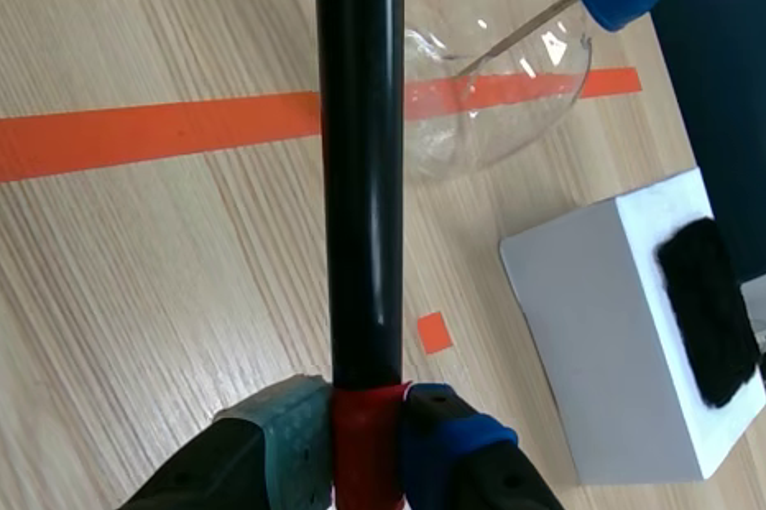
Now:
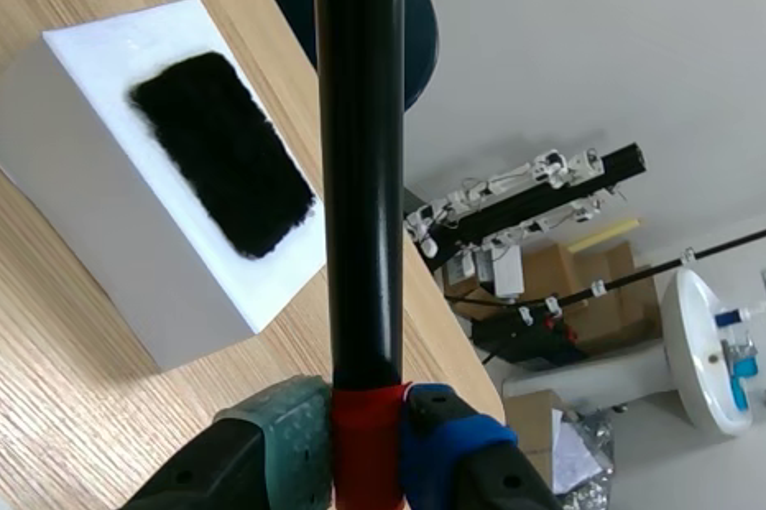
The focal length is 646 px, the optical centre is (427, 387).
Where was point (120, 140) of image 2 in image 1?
[644, 290]
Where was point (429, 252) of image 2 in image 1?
hidden
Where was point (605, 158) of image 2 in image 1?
out of view
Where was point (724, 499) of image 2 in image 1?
out of view
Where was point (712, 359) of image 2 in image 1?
out of view
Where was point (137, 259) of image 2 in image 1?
[607, 386]
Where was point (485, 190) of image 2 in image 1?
out of view
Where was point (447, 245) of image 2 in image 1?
hidden
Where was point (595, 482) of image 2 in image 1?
out of view
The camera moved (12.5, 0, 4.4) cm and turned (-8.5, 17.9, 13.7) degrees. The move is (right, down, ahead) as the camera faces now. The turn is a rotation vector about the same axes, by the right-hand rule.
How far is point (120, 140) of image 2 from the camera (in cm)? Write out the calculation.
Same point in image 1: (644, 290)
Lens distortion: small
Without the rotation = (644, 290) rotated by (8.5, -17.9, -13.7) degrees = (400, 171)
Disparity in x = 400 − 120 = 280 px
Pixels from centre = 400 − 427 = -27 px
Depth = (focal length × move right − pixels from centre × move ahead) ÷ disparity = (646 × 12.5 − (-27) × 4.4) ÷ 280 = (8075 − (-118.8)) ÷ 280 = 8193.8 ÷ 280 = 29.3 cm
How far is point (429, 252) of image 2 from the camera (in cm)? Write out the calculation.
Same point in image 1: hidden, so can't triangulate
Estimated depth ≈ 216.6 cm
